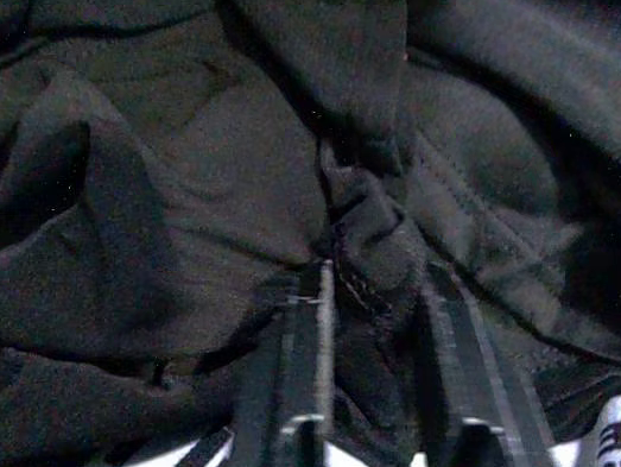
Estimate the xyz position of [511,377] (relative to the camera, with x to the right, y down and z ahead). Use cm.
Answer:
(3.0, 2.2, 7.4)

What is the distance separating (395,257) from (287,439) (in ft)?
0.146

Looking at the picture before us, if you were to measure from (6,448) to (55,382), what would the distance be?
1.4 centimetres

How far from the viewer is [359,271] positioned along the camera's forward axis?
10.0 cm

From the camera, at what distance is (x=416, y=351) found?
8.6 centimetres

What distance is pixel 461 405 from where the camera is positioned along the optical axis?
6.9 centimetres

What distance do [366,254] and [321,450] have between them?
0.042 m

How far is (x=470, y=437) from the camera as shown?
6.8cm

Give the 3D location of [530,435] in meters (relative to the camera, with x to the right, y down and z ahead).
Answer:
(0.030, 0.028, 0.067)

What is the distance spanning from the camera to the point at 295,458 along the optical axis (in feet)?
0.217

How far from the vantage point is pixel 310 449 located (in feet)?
0.223

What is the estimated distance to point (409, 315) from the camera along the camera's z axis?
0.093 meters

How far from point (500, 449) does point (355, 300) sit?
0.044 meters

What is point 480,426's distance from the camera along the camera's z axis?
6.7 cm

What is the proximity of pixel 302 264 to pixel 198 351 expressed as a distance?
30mm

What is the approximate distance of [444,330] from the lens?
0.081 metres

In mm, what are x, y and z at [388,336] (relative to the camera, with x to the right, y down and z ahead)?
(16, 22, 102)
